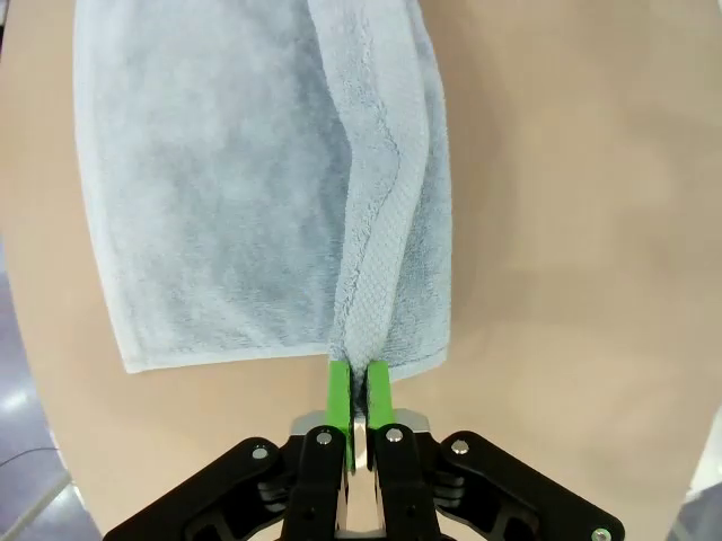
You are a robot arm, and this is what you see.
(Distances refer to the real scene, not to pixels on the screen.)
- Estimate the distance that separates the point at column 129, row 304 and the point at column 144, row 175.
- Approximately 8.9 centimetres
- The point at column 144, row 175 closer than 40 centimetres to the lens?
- Yes
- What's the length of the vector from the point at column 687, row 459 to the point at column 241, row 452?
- Approximately 37.2 centimetres
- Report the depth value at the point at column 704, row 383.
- Approximately 23.4 centimetres
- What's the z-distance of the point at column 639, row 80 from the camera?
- Approximately 19.5 centimetres
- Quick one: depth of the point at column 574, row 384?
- Approximately 24.1 centimetres
